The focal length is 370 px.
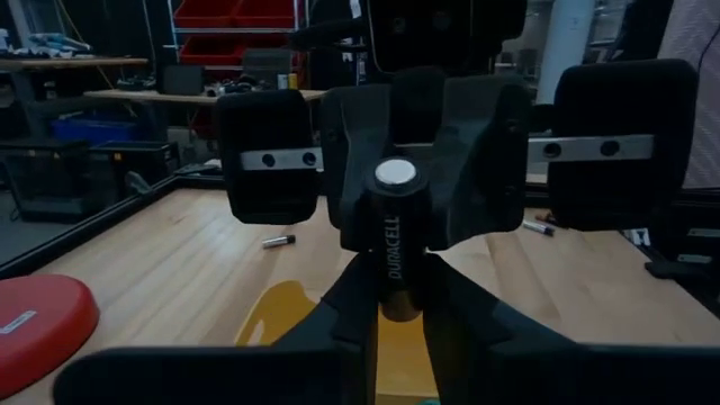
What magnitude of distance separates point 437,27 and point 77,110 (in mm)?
3807

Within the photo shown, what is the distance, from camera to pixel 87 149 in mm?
2219

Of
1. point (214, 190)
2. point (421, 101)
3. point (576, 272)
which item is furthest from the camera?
point (214, 190)

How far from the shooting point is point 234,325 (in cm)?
33.6

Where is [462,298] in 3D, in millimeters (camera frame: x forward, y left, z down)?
(75, -21, 19)

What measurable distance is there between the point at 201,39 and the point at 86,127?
48.92 inches

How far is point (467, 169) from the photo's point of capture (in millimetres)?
108

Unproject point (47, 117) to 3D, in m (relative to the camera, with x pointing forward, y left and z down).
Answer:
(2.803, 2.444, -0.689)

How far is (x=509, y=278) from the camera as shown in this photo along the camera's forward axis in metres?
0.41

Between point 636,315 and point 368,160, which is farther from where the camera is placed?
point 636,315

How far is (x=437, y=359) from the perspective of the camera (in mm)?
83

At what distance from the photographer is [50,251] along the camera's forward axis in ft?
1.42

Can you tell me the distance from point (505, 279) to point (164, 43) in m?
3.94

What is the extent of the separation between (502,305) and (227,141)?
138 millimetres

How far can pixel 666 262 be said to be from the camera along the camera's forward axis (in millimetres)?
422

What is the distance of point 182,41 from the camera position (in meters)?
3.34

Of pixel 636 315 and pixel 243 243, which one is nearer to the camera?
pixel 636 315

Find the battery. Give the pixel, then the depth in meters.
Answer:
[393, 243], 0.087 meters
